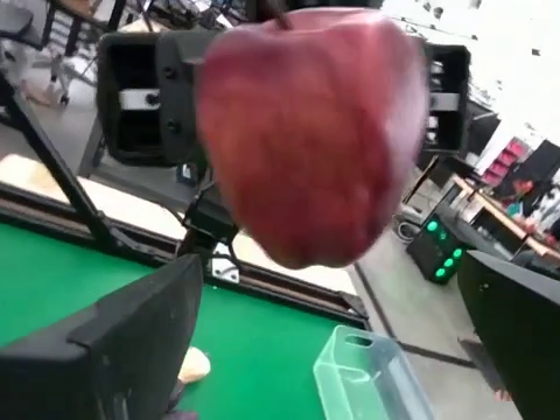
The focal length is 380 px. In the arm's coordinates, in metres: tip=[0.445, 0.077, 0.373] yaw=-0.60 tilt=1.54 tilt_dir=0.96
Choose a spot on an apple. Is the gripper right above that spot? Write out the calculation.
Apple: at (307, 130)
Where the gripper would land: below the picture
Gap right in the picture ≈ -0.025 m
Gap up in the picture ≈ -0.006 m (as if seen from straight overhead; perspective puts the point's pixel above the landing spot)
Picture right, in the arm's axes = (cos(yaw), sin(yaw)) = (cos(-0.60), sin(-0.60)) = (0.825, -0.565)
Picture up, in the arm's axes = (-sin(yaw), cos(yaw)) = (0.565, 0.825)
Move = gap right × picture right + gap up × picture up = -0.025 × (0.825, -0.565) + (-0.006) × (0.565, 0.825) = (-0.024, 0.009) m
Target = tip + move = (0.445, 0.077) + (-0.024, 0.009) = (0.421, 0.086) m
Length of the move = √((-0.024)² + 0.009²) = 0.026 m
Lined up (within 0.02 m)? 0.026 ≥ 0.02, so no
